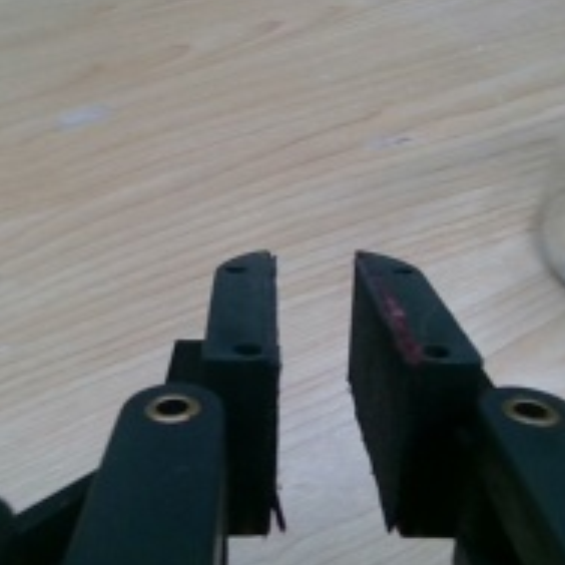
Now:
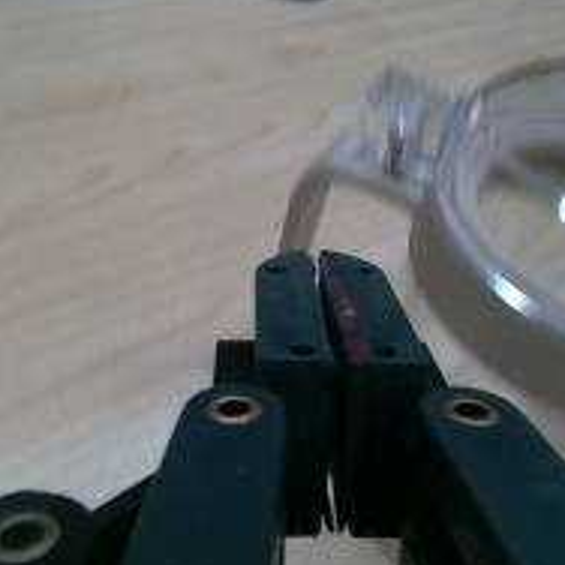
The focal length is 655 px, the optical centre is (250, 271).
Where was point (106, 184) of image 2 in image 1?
[277, 32]
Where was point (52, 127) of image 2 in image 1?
out of view
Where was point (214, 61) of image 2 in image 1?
out of view
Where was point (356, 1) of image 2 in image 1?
out of view
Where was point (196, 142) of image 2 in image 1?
[352, 2]
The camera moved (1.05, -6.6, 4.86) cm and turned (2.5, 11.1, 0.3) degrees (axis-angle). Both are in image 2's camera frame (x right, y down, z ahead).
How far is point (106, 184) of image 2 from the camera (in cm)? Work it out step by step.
In image 1: (277, 32)
Lens distortion: small
Without the rotation = (277, 32) rotated by (-2.5, -11.1, -0.3) degrees = (149, 62)
Shift in y = 62 - 184 = -122 px
Pixels from centre = 62 - 271 = -209 px
Depth = (focal length × move down - pixels from centre × move ahead) / shift = (655 × (-6.6) - (-209) × 4.86) / (-122) = (-4323 - (-1015.74)) / (-122) = -3307.26 / (-122) = 27.1 cm
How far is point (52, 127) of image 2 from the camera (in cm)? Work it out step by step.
In image 1: out of view, so can't triangulate
Depth ≈ 29.8 cm
